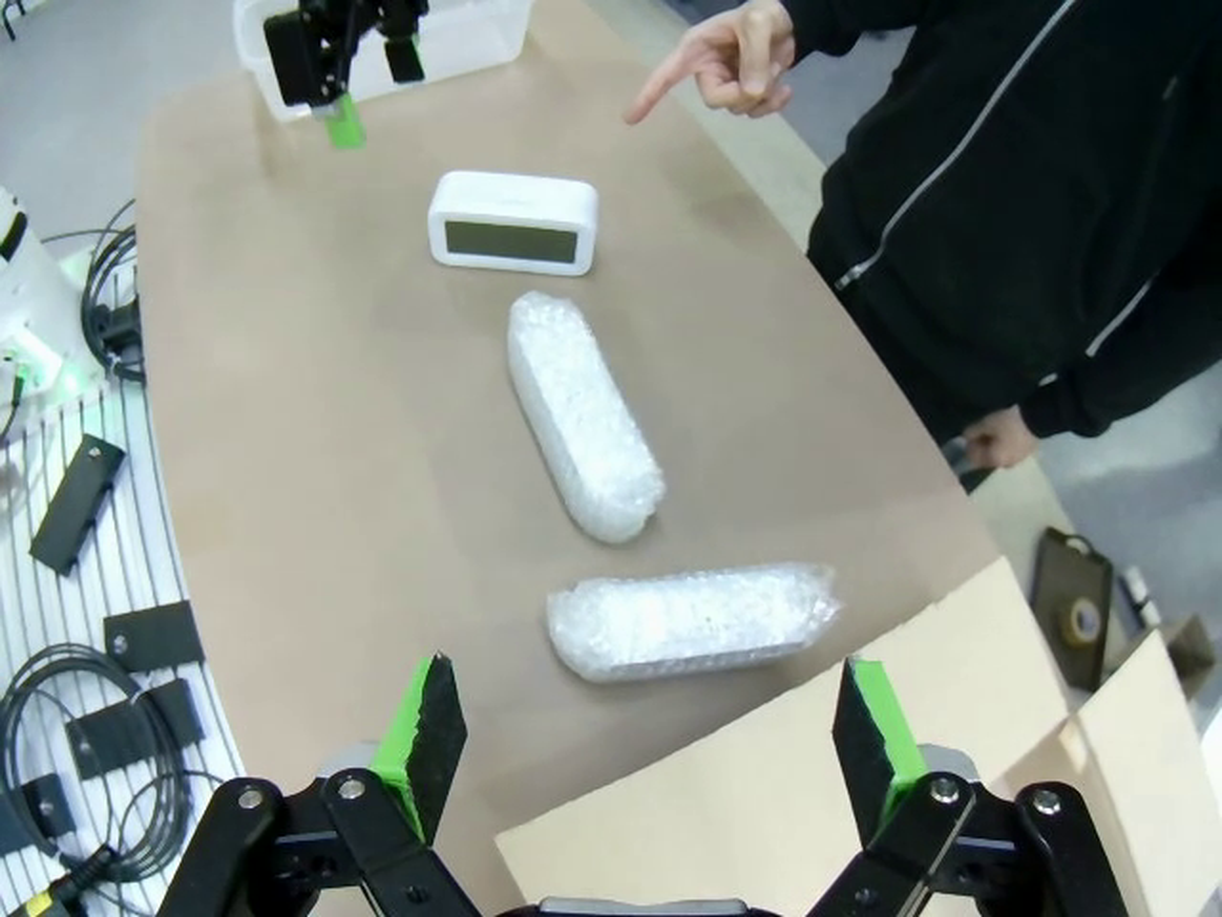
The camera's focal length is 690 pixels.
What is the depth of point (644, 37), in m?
2.10
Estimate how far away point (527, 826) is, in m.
0.30
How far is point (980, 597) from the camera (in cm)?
37.4
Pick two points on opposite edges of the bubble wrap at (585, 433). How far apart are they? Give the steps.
Physical size: about 17.9 cm
Opposite edges: (519, 300), (636, 534)
Size in pixels = sqrt((636 - 519)^2 + (534 - 300)^2) = 262 px
